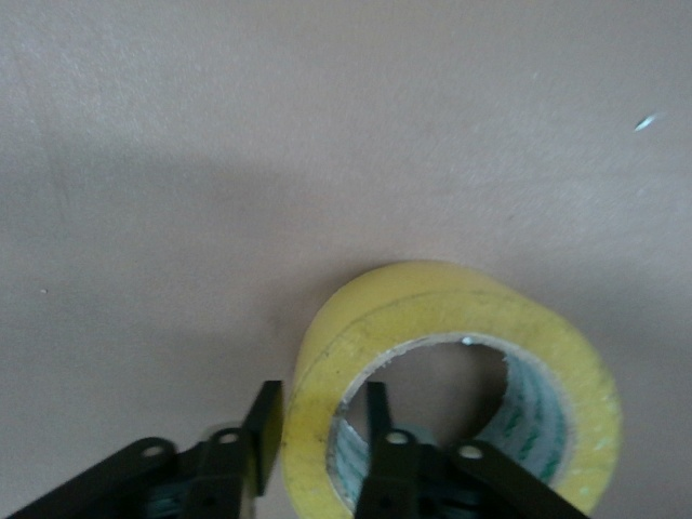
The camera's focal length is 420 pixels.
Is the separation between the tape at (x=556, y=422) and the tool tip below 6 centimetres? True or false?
False
